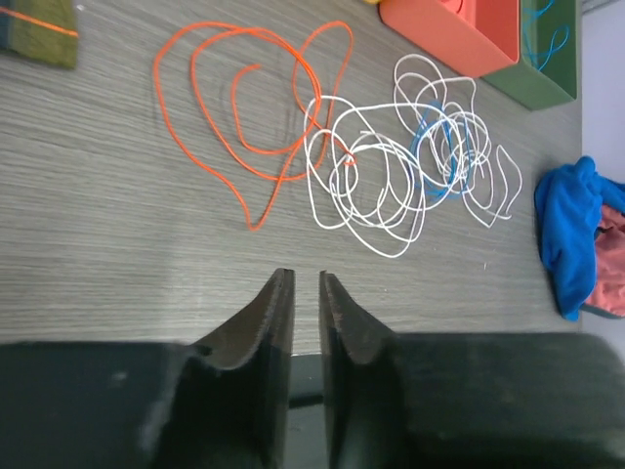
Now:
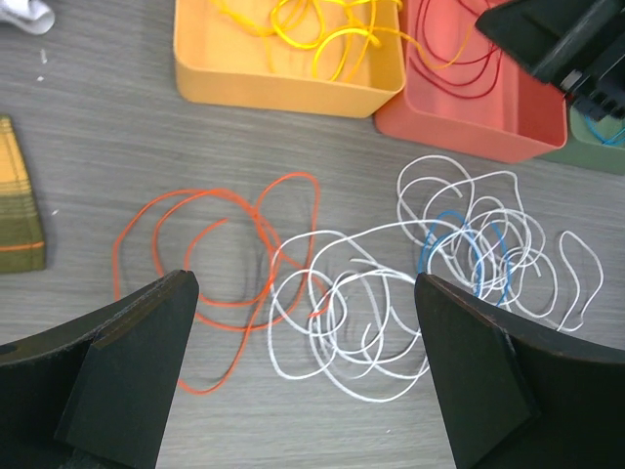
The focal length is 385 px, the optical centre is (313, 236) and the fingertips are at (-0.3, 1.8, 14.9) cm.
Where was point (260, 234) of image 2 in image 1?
[290, 89]
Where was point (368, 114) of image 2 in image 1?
[375, 2]
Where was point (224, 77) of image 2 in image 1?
out of view
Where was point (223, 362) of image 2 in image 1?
[256, 208]
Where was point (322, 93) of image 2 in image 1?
out of view
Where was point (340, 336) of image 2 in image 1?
[352, 199]
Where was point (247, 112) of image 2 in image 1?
out of view
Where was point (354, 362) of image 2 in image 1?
[365, 222]
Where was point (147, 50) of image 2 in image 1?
out of view
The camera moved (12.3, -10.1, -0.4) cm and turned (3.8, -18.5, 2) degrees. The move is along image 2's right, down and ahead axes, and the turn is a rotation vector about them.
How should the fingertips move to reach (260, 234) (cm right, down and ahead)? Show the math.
Same point in image 1: (290, 89)
Lens distortion: small
With the camera's turn undone = (290, 89) rotated by (-3.8, 18.5, -2) degrees = (411, 112)
Disparity in x = 411 − 260 = 151 px
Pixels from centre = 411 − 313 = 98 px
Depth = (focal length × move right − pixels from centre × move ahead) / disparity = (385 × 12.3 − 98 × (-0.4)) / 151 = (4735.5 − (-39.2)) / 151 = 4774.7 / 151 = 31.6 cm
Right of the camera = (x − centre x) × depth / focal length = (260 − 313) × 31.6 / 385 = -4.4 cm
Down from the camera = (y − centre y) × depth / focal length = (234 − 236) × 31.6 / 385 = -0.2 cm
Offset = (right, down, depth) − fingertips = (-4.4, -0.2, 31.6) − (-0.3, 1.8, 14.9) = (-4.1, -2.0, 16.7) cm
Between the fingers? no
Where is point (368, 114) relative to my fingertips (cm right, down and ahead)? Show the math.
Same point in image 1: (375, 2)
Lens distortion: small
With the camera's turn undone = (375, 2) rotated by (-3.8, 18.5, -2) degrees = (500, 9)
Disparity in x = 500 − 368 = 132 px
Pixels from centre = 500 − 313 = 187 px
Depth = (focal length × move right − pixels from centre × move ahead) / disparity = (385 × 12.3 − 187 × (-0.4)) / 132 = (4735.5 − (-74.8)) / 132 = 4810.3 / 132 = 36.4 cm
Right of the camera = (x − centre x) × depth / focal length = (368 − 313) × 36.4 / 385 = 5.2 cm
Down from the camera = (y − centre y) × depth / focal length = (114 − 236) × 36.4 / 385 = -11.5 cm
Offset = (right, down, depth) − fingertips = (5.2, -11.5, 36.4) − (-0.3, 1.8, 14.9) = (5.5, -13.3, 21.5) cm
Between the fingers? no
